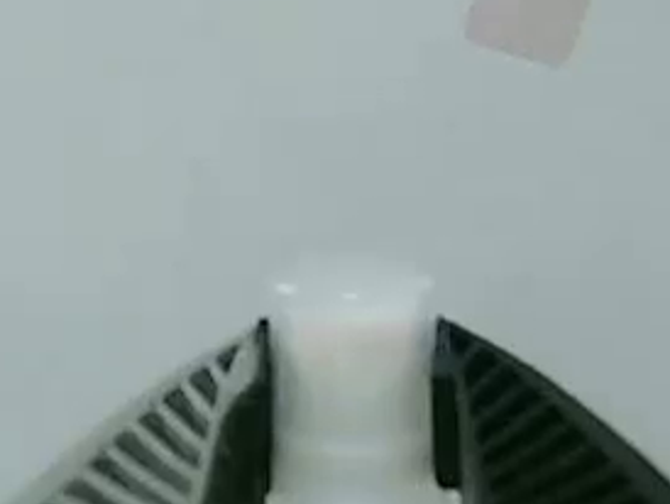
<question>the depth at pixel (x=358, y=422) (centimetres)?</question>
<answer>Looks like 12.9 centimetres.</answer>
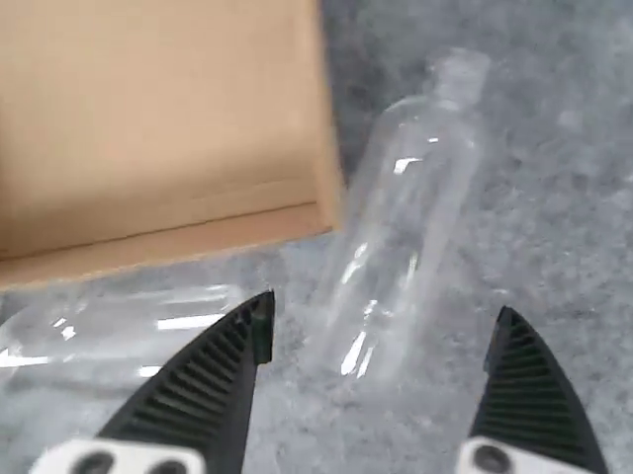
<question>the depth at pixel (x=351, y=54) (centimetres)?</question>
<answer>Looks like 16.6 centimetres.</answer>
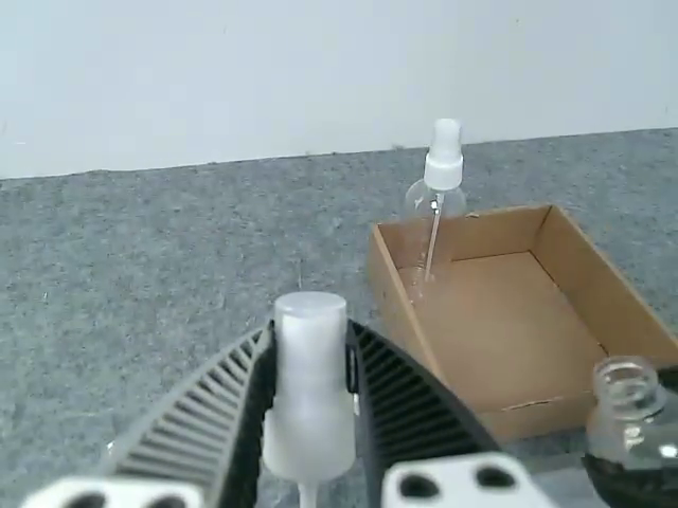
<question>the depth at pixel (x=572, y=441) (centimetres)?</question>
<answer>Looks like 31.7 centimetres.</answer>
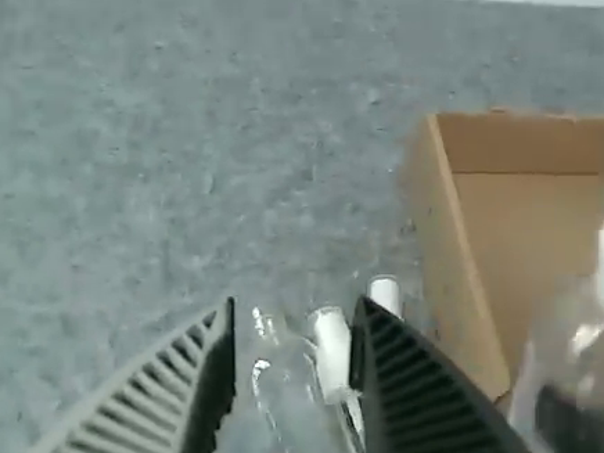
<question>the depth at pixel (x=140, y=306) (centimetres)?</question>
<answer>Looks like 33.2 centimetres.</answer>
